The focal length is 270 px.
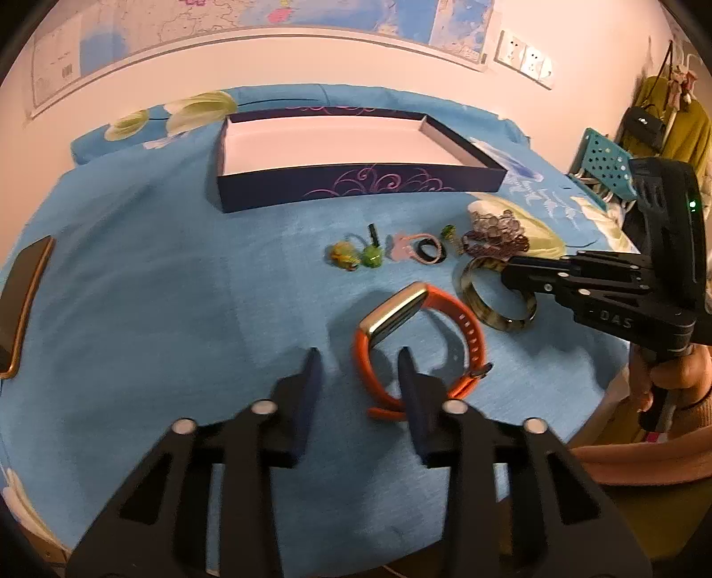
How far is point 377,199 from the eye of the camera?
0.226 meters

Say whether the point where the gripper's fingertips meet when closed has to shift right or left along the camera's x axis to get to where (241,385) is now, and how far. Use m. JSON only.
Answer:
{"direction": "left", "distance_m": 0.054}

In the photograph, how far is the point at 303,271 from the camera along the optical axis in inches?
6.42

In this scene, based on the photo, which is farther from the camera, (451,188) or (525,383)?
(451,188)

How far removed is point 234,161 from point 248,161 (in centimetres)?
1.6

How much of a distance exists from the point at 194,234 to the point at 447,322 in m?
0.181

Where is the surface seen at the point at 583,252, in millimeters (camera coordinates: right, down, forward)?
(184, -28, 166)

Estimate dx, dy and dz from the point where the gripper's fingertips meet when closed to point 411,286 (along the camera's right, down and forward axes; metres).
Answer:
(0.027, -0.035, 0.004)

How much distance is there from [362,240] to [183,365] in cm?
13.8

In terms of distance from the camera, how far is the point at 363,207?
213mm

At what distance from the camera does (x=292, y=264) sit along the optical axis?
0.541 feet

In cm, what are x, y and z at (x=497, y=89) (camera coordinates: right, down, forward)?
(33.0, -46.7, 45.7)

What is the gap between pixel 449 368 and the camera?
13.6cm

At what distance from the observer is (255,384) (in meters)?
0.115

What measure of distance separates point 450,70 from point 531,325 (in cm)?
53.4

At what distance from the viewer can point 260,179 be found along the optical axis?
0.179 m

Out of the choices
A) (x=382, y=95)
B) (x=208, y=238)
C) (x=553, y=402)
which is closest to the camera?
(x=553, y=402)

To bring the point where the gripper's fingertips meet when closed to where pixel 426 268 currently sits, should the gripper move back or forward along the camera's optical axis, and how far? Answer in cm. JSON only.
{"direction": "forward", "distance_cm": 5.1}

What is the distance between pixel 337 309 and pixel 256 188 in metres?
0.111

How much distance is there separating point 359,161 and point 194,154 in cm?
18.9

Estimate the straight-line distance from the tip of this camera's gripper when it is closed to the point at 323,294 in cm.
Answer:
4.3

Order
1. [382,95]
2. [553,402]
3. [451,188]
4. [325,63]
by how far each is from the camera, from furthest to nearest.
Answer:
[382,95], [325,63], [451,188], [553,402]

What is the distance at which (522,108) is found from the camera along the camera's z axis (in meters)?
0.510

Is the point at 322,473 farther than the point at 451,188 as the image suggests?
No

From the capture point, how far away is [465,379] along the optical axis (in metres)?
0.121

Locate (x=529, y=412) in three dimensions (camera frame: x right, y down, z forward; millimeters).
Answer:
(98, 72, 121)

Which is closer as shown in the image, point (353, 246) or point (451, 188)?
point (353, 246)
